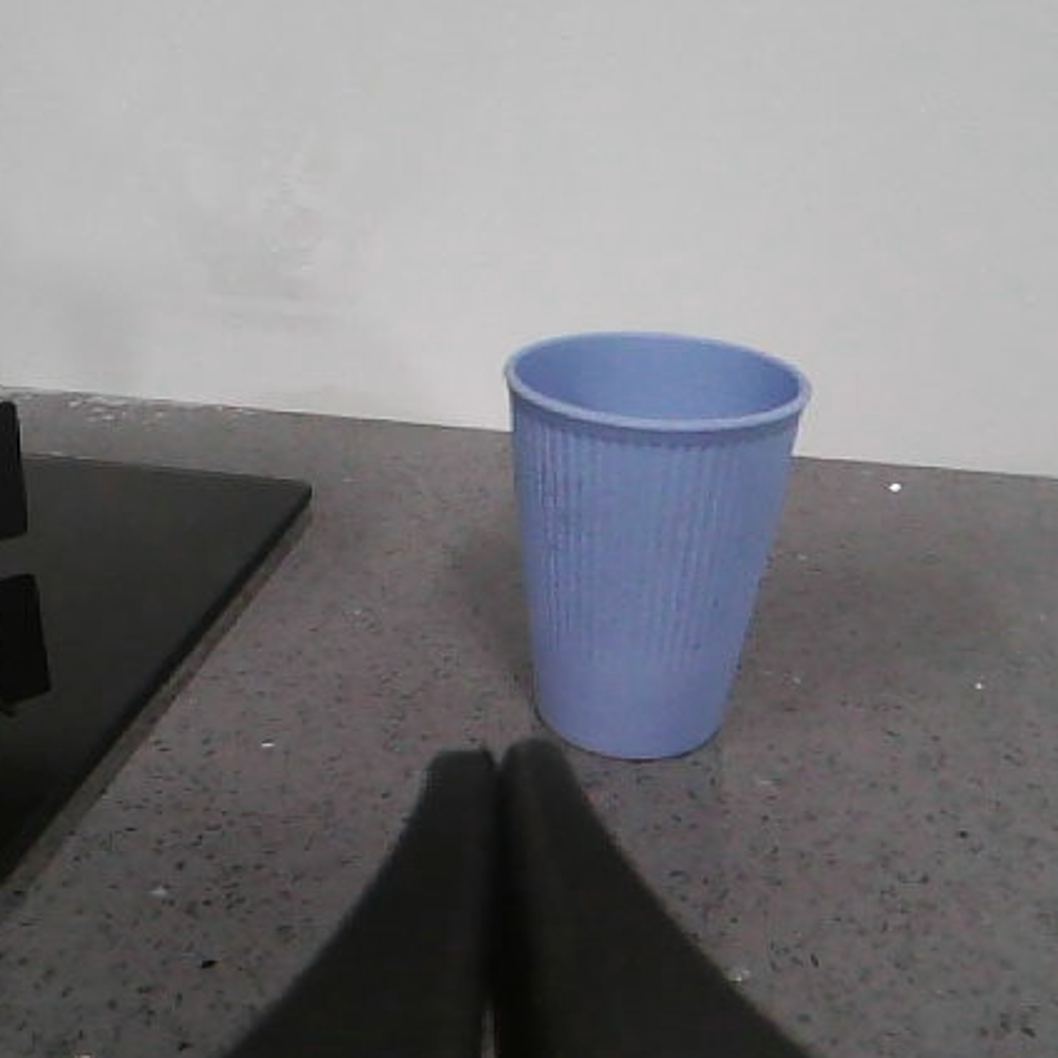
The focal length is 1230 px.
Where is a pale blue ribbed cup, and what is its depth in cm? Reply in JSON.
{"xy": [655, 437], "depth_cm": 29.1}
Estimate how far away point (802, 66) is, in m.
0.51
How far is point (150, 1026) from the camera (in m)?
0.26
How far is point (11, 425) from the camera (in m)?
0.42
